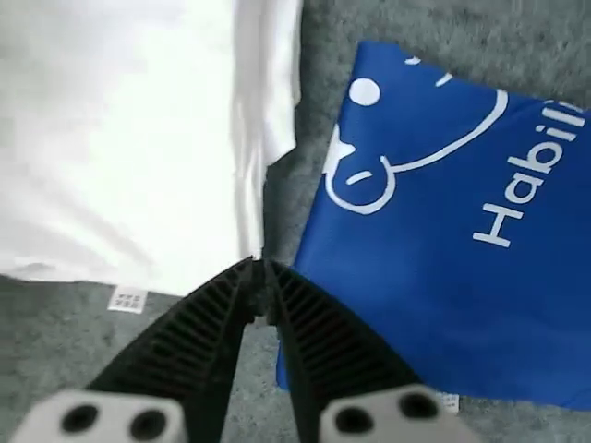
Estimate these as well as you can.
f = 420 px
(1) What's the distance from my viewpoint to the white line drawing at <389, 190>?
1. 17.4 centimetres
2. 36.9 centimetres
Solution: 1
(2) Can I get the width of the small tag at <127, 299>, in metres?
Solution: 0.017 metres
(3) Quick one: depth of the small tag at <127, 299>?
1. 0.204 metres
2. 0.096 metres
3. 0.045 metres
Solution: 1
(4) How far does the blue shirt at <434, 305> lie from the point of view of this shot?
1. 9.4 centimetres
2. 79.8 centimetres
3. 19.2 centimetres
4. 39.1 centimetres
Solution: 3
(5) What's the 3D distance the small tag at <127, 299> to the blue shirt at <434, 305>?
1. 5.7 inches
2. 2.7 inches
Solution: 1
